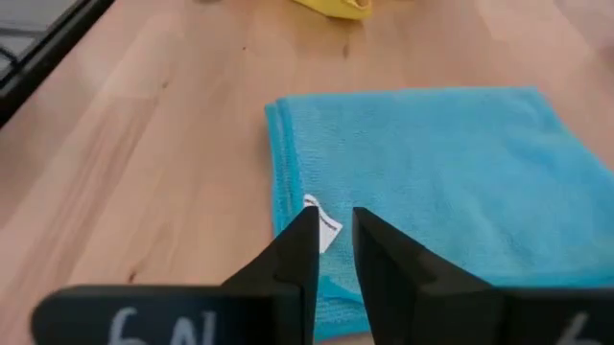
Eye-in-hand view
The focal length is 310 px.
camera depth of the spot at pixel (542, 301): 3.3 centimetres
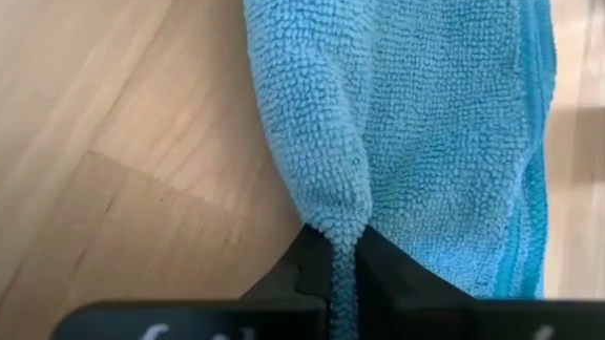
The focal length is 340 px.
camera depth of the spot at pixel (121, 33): 9.0 centimetres
